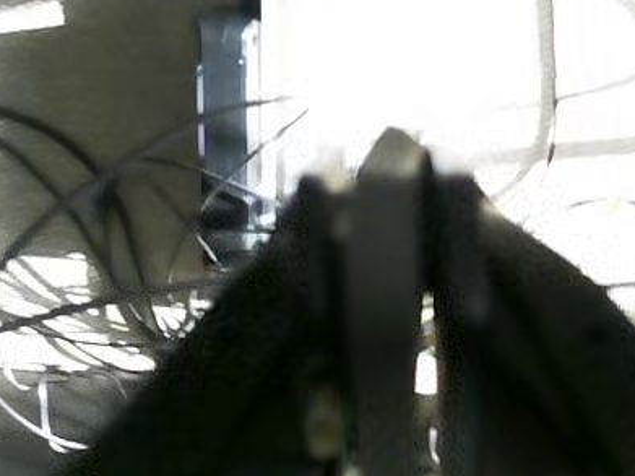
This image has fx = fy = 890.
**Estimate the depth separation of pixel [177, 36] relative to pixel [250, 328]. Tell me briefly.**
24.3 inches.

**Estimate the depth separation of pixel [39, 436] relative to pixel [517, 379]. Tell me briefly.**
28.0 inches.

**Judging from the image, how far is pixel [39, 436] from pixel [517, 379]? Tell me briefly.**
About 30.4 inches.

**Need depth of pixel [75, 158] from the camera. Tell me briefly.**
30.2 inches, roughly.

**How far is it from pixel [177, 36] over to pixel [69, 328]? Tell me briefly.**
Roughly 11.5 inches in a straight line.

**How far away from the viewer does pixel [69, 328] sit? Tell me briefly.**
That's 32.7 inches.

